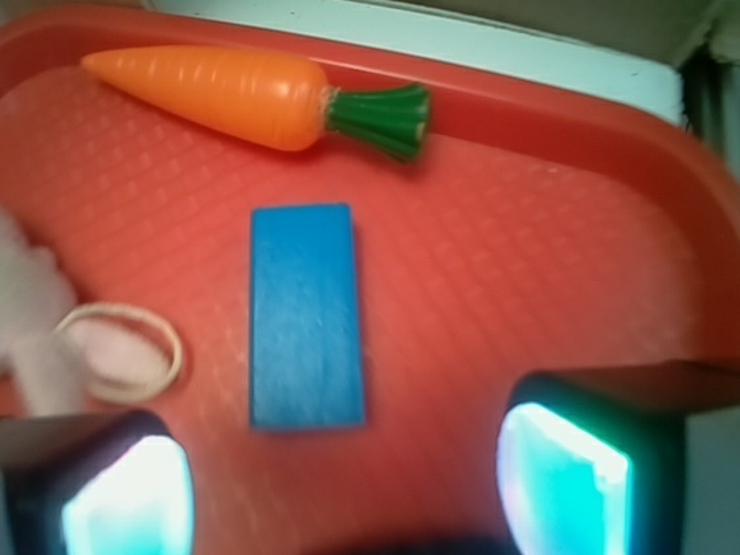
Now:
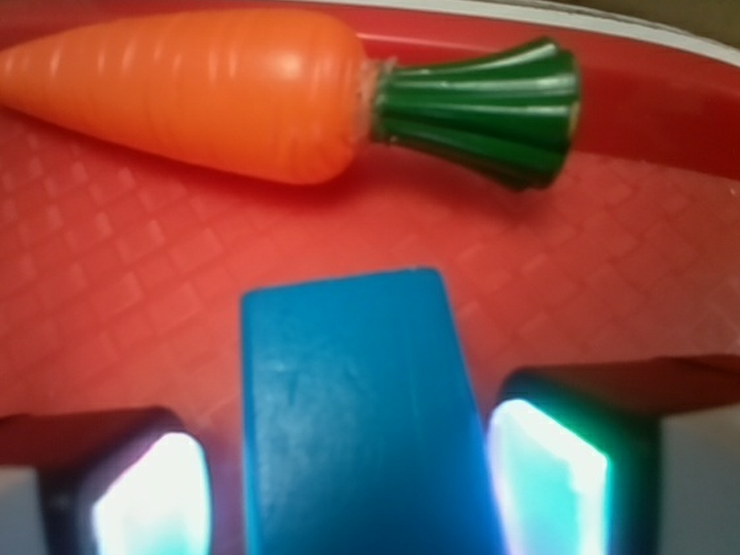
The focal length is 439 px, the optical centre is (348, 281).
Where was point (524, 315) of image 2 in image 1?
[403, 233]
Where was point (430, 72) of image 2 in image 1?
[357, 97]
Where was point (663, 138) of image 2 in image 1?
[510, 134]
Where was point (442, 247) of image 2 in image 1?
[365, 192]
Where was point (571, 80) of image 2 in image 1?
[423, 109]
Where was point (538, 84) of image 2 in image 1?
[406, 110]
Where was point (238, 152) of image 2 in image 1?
[254, 133]
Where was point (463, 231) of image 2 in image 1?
[378, 183]
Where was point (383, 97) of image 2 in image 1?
[331, 109]
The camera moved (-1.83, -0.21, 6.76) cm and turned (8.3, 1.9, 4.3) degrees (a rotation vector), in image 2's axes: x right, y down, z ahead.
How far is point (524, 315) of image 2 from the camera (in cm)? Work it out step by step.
Same point in image 1: (403, 233)
Lens distortion: small
Corrected for the turn = (403, 233) rotated by (-8.3, -1.9, -4.3) degrees = (387, 293)
Disparity in x = 387 - 524 = -137 px
Pixels from centre = 387 - 348 = 39 px
Depth = (focal length · move right - pixels from centre · move ahead) / disparity = (439 · (-1.83) - 39 · 6.76) / (-137) = (-803.37 - 263.64) / (-137) = -1067.01 / (-137) = 7.8 cm
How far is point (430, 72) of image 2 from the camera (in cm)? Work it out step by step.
Same point in image 1: (357, 97)
Lens distortion: small
Corrected for the turn = (357, 97) rotated by (-8.3, -1.9, -4.3) degrees = (331, 168)
Disparity in x = 331 - 430 = -99 px
Pixels from centre = 331 - 348 = -17 px
Depth = (focal length · move right - pixels from centre · move ahead) / disparity = (439 · (-1.83) - (-17) · 6.76) / (-99) = (-803.37 - (-114.92)) / (-99) = -688.45 / (-99) = 7.0 cm
